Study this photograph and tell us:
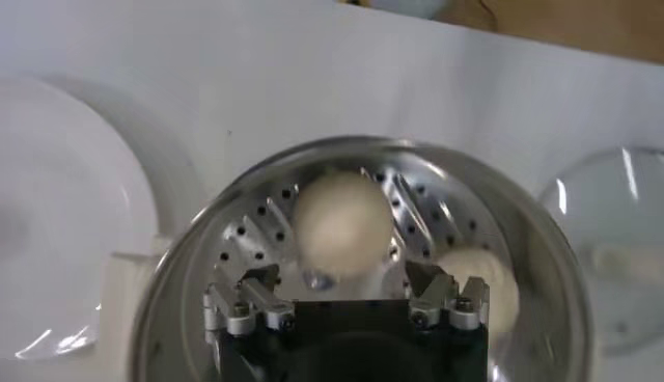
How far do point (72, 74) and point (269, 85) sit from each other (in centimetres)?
21.0

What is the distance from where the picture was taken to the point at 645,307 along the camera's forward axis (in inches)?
18.89

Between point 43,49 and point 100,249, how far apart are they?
222 mm

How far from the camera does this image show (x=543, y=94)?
413mm

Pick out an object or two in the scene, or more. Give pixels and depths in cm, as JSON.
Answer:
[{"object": "steamer", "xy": [182, 281], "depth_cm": 25.3}, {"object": "baozi", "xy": [342, 225], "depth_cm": 21.9}]

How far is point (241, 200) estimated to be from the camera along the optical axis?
257mm

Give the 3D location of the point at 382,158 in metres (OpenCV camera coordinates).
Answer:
(0.036, -0.029, 0.255)

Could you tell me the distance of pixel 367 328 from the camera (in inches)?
5.66

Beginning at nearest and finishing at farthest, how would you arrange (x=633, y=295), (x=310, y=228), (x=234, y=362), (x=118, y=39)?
1. (x=234, y=362)
2. (x=310, y=228)
3. (x=118, y=39)
4. (x=633, y=295)

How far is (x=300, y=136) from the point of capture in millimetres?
399

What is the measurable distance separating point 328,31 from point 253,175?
238 mm

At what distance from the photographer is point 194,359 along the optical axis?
28.0 cm

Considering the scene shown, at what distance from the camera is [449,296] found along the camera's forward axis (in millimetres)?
160

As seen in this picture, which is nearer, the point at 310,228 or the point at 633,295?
the point at 310,228

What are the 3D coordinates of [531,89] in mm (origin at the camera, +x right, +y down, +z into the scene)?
(239, -130, 411)

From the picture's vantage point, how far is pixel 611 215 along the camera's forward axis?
450mm

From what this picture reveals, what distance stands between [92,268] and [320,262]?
31.6 cm

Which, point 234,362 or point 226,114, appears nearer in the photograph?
point 234,362
